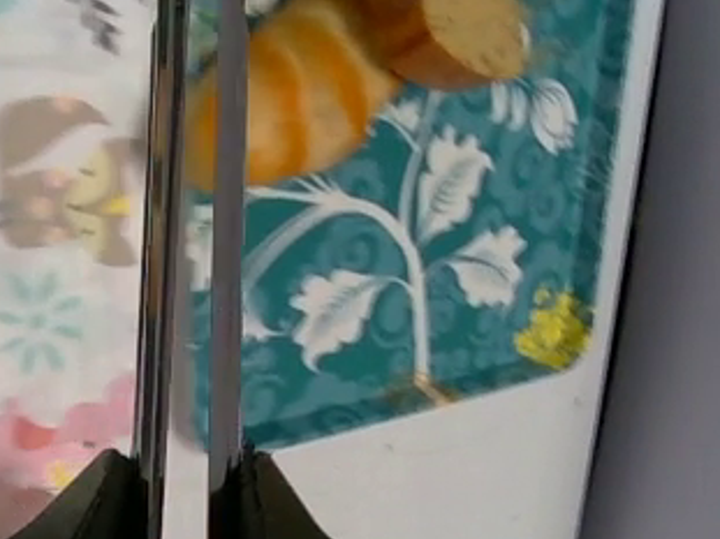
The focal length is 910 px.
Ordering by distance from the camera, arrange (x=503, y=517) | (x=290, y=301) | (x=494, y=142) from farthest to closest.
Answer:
(x=503, y=517) → (x=494, y=142) → (x=290, y=301)

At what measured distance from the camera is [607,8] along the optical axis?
50.5 cm

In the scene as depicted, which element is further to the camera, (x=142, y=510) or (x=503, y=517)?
(x=503, y=517)

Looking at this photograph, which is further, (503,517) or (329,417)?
(503,517)

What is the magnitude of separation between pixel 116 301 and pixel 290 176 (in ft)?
0.273

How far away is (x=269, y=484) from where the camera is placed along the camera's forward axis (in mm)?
123

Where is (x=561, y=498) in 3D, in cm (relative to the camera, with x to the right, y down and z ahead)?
(12.6, 14.6, 58.5)

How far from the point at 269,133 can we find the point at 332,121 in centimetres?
2.8

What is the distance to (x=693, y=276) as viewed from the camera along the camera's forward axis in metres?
0.565

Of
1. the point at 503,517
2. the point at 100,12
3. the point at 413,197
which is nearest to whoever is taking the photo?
the point at 100,12

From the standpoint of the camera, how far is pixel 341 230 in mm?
415

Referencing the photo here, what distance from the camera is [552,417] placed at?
0.557 m

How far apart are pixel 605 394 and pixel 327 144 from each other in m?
0.334

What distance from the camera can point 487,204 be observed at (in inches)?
18.71

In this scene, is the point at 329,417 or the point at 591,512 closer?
the point at 329,417

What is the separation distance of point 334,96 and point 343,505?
0.704 feet

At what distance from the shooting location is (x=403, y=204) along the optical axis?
0.438 metres

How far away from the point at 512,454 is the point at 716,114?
0.722 ft

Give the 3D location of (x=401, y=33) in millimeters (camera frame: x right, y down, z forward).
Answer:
(14, -84, 342)

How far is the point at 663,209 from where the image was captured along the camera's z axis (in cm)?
57.5

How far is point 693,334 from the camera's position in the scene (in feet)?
1.863

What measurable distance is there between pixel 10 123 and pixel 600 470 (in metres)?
0.457

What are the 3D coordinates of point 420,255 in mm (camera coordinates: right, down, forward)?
(28, -6, 451)
